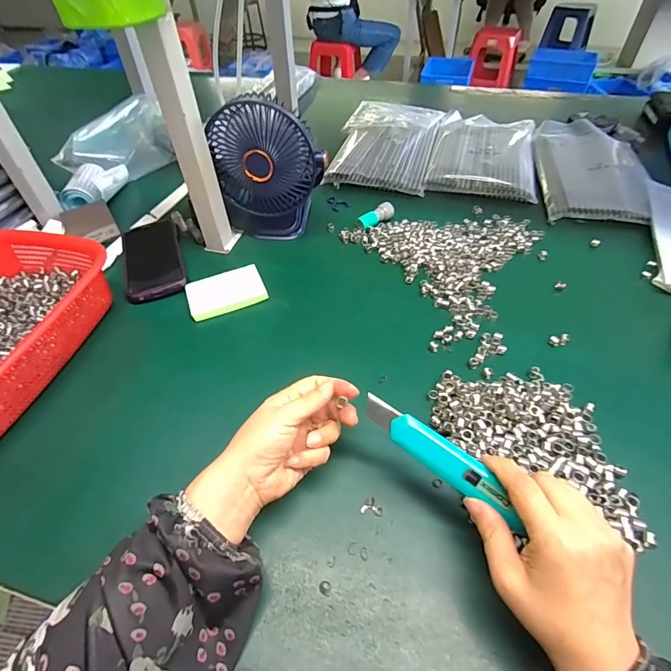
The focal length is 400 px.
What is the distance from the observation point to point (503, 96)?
1000mm

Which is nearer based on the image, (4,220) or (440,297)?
(440,297)

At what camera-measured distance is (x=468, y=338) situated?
46.2cm

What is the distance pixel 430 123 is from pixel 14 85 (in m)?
1.371

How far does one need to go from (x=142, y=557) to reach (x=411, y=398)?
26.6 centimetres

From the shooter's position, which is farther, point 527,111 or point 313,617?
point 527,111

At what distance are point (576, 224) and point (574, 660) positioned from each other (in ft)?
1.927

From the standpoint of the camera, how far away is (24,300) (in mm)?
485

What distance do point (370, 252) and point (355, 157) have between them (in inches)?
11.20

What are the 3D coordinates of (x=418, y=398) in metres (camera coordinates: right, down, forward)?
(0.086, 0.065, 0.408)

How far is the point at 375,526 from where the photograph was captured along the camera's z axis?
12.91 inches

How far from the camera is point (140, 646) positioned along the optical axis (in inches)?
9.45

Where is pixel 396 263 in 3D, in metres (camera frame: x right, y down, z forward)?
(0.086, -0.101, 0.560)

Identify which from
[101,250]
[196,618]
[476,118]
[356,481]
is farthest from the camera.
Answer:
[476,118]

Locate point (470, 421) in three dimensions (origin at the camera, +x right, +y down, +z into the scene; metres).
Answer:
(0.127, 0.081, 0.375)

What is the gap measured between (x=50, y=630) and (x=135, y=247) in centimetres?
48.1

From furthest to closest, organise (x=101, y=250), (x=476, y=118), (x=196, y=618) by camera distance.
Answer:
(x=476, y=118) → (x=101, y=250) → (x=196, y=618)

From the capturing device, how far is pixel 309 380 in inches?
13.68

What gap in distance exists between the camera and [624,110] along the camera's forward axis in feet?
3.060

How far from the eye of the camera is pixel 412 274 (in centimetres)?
53.9

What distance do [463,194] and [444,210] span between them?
7.0 cm

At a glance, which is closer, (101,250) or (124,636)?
(124,636)

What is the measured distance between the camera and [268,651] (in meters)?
0.276
